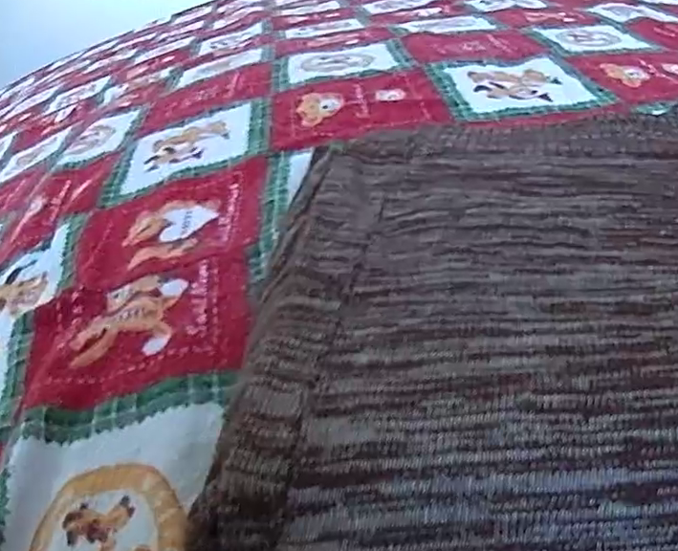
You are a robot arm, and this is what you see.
How far away does the point at column 86, row 165 sit from the point where this was shot? A rough figure will do.
Answer:
15 in
From where this photo was taken, how far away is the point at column 44, row 128? A rough figure will do.
Answer:
22 in
what depth is the point at column 50, row 312 at
A rough figure will do.
Answer:
9 in
